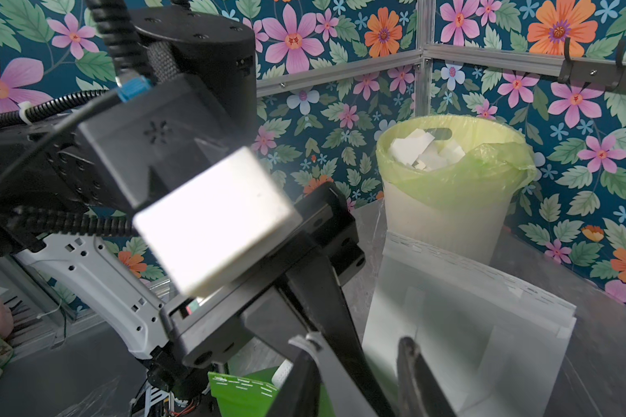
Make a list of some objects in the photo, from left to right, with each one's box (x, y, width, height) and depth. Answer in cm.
white plastic device: [133, 147, 169, 150], 5.8 cm
yellow-green trash bag: [376, 115, 162, 149], 42.4 cm
green plastic object: [376, 115, 161, 94], 39.7 cm
black metal hook: [558, 37, 15, 47], 50.1 cm

